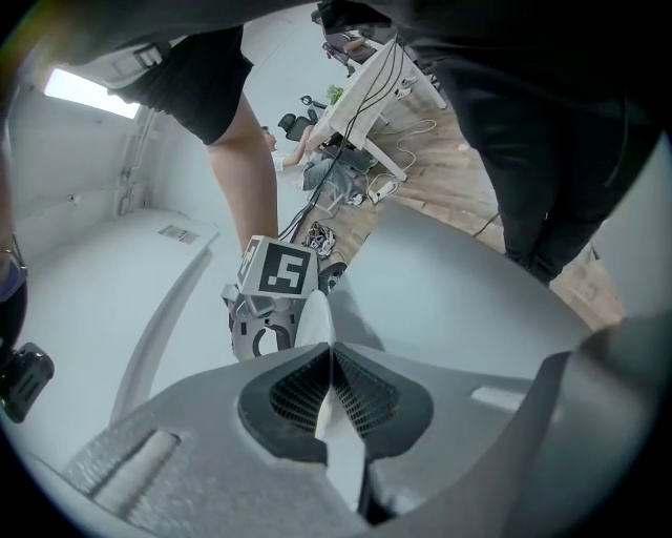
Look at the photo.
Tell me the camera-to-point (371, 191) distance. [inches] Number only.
55.3
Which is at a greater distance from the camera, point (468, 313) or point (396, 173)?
point (396, 173)
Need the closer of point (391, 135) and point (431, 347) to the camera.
point (431, 347)
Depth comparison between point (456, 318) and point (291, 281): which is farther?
point (291, 281)
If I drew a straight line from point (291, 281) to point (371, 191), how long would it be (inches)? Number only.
58.1
